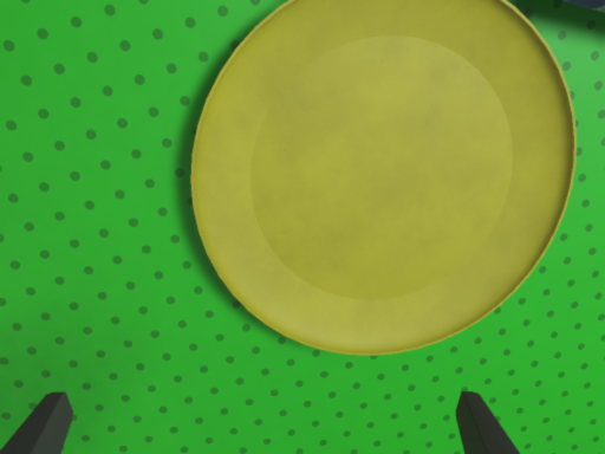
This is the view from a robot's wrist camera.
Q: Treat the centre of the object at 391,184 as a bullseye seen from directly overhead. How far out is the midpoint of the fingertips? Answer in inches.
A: 3.6
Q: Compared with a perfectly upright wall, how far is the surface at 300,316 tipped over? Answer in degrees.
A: 71
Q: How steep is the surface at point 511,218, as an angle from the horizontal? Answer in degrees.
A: 13
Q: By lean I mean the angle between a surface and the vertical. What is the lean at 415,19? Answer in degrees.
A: 77
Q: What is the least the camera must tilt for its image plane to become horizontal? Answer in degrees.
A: 20
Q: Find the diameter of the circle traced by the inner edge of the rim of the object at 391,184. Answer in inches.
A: 9.4
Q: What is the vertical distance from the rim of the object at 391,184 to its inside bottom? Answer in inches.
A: 0.6
